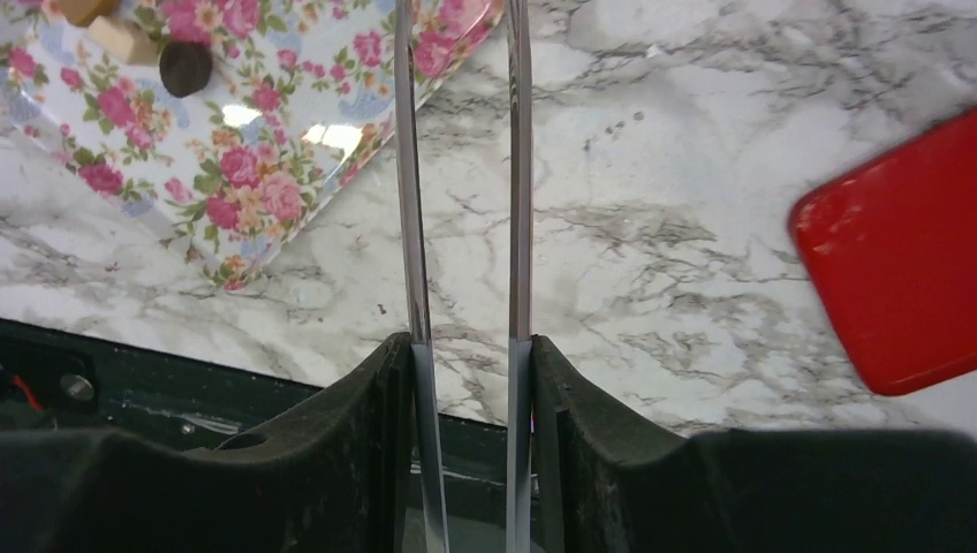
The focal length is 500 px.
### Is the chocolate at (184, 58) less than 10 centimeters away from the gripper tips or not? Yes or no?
No

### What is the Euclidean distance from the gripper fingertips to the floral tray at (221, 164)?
11 inches

